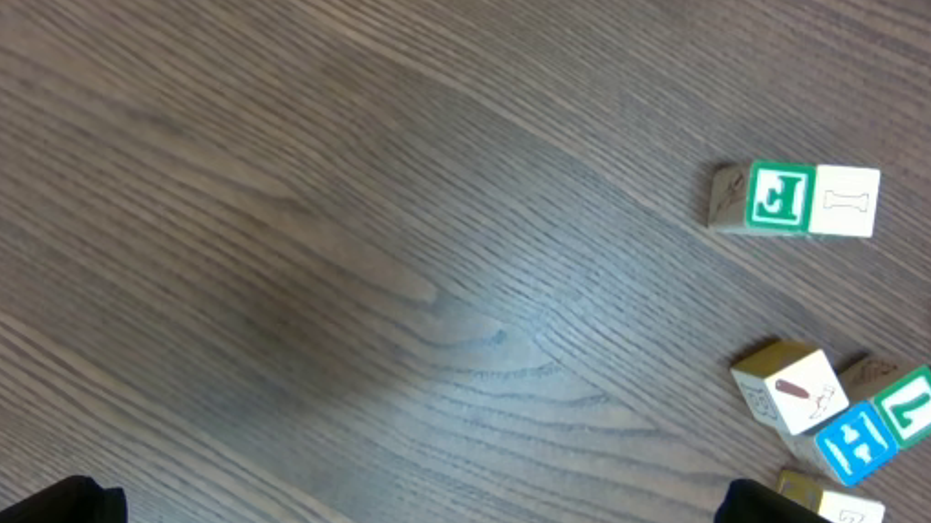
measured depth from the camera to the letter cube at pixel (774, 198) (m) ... 0.263
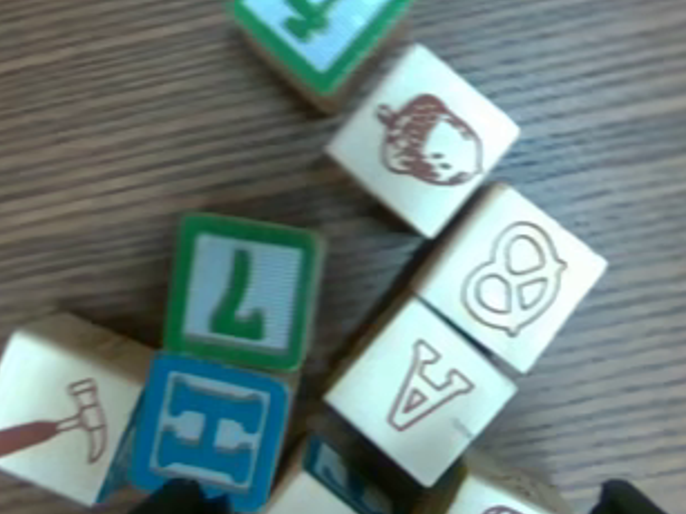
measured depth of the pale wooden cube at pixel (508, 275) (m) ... 0.153
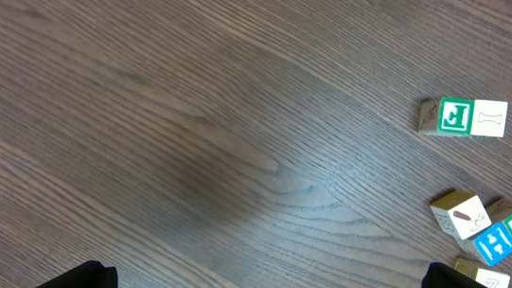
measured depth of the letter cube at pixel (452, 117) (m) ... 0.263
